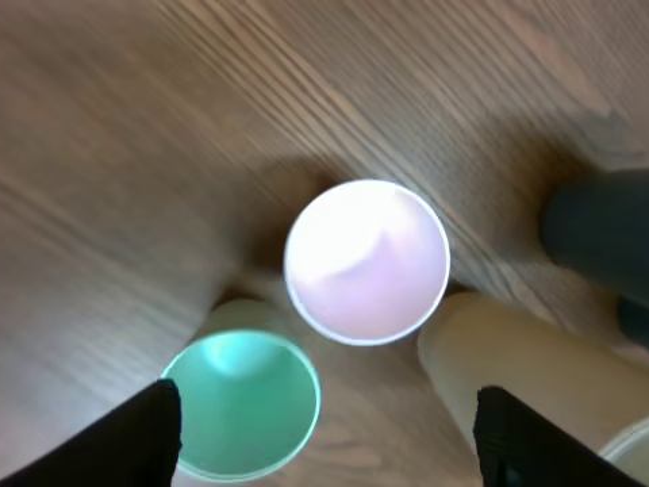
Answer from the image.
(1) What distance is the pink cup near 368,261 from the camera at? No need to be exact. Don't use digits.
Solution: eleven inches
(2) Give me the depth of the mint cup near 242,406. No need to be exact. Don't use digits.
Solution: ten inches
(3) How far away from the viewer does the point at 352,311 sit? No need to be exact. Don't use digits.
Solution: nine inches
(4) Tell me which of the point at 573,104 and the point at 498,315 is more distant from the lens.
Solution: the point at 573,104
